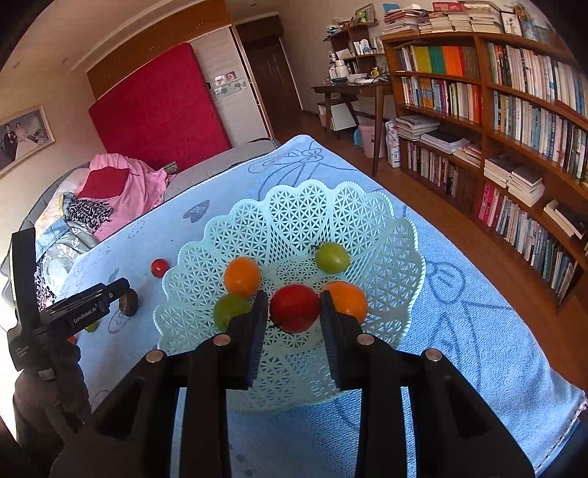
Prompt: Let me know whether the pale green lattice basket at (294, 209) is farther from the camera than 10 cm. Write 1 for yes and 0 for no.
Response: 1

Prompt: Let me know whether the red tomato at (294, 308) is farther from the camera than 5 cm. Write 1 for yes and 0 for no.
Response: 1

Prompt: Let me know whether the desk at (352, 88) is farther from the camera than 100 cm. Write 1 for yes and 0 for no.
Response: 1

